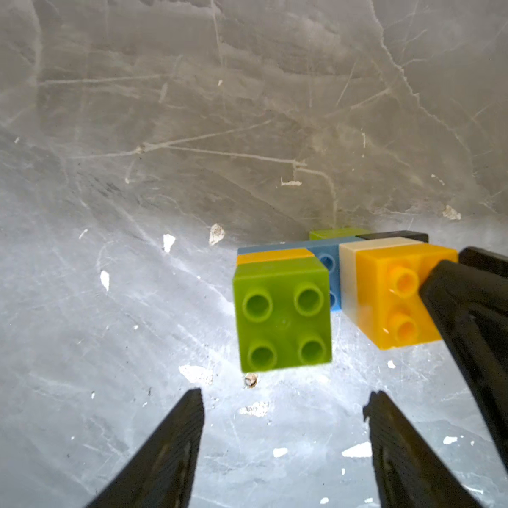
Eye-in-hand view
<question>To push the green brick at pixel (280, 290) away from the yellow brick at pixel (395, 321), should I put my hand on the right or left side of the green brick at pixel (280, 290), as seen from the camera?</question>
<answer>right</answer>
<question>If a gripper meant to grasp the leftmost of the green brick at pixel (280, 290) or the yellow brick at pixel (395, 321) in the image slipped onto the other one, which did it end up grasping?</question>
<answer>the yellow brick</answer>
